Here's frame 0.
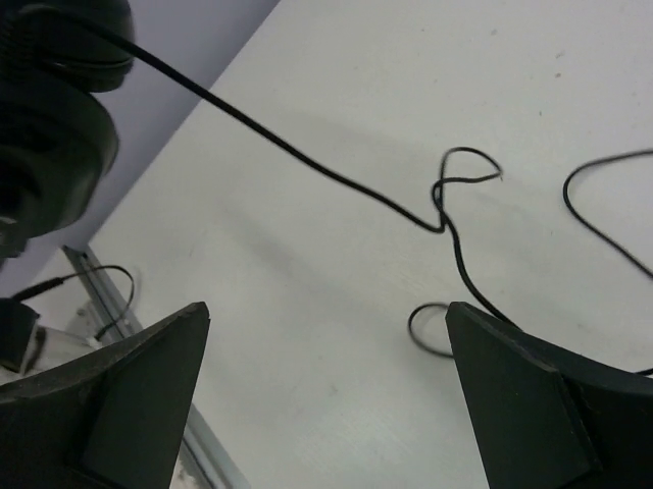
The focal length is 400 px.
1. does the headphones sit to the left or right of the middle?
left
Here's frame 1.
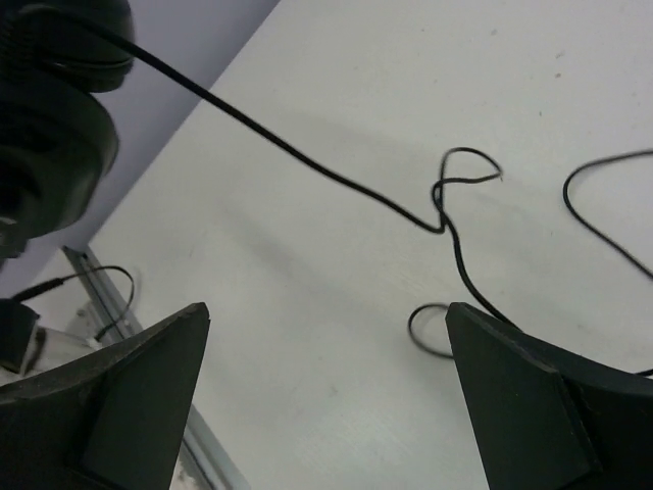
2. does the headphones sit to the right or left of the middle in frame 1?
left
